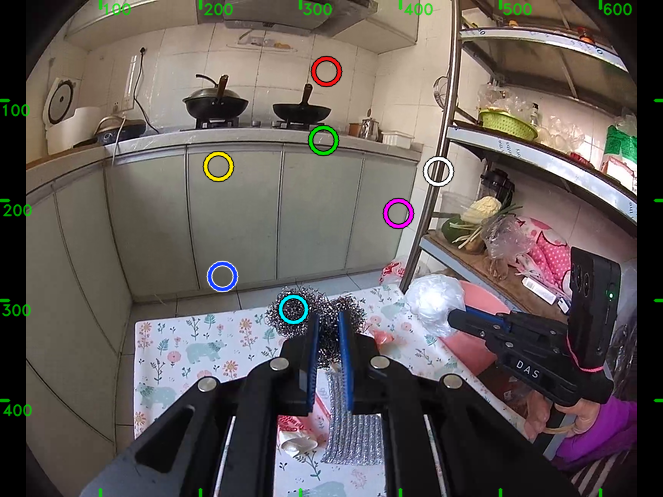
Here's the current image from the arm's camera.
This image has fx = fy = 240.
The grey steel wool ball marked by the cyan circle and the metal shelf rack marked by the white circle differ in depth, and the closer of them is the grey steel wool ball.
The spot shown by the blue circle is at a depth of 1038 mm.
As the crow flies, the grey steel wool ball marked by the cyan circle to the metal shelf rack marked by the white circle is 721 mm.
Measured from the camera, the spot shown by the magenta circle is 1324 mm away.
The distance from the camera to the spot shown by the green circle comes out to 923 mm.
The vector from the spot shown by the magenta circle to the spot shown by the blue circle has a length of 1020 mm.
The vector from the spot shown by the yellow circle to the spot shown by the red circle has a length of 1074 mm.
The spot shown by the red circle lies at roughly 1213 mm from the camera.
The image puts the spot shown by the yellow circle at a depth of 793 mm.
